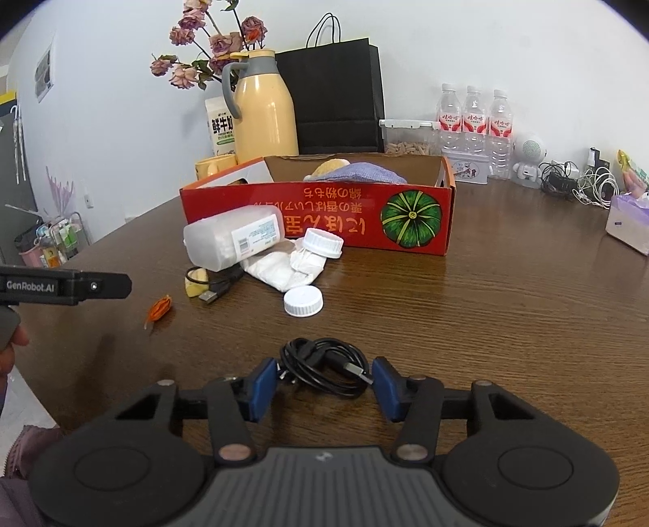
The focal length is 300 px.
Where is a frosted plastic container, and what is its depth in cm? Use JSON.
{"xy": [222, 240], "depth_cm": 24.6}
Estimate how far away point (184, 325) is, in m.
0.224
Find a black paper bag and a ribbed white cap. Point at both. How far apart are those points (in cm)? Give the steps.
Black paper bag: at (334, 84), depth ≈ 56.4 cm
Ribbed white cap: at (321, 242), depth ≈ 27.6 cm
Difference across the image ≈ 42.4 cm
Depth difference = 56.4 - 27.6 = 28.8 cm
Total distance = sqrt(difference across the image^2 + depth difference^2) = sqrt(42.4^2 + 28.8^2) = 51.3 cm
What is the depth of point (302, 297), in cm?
22.6
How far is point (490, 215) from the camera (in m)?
0.387
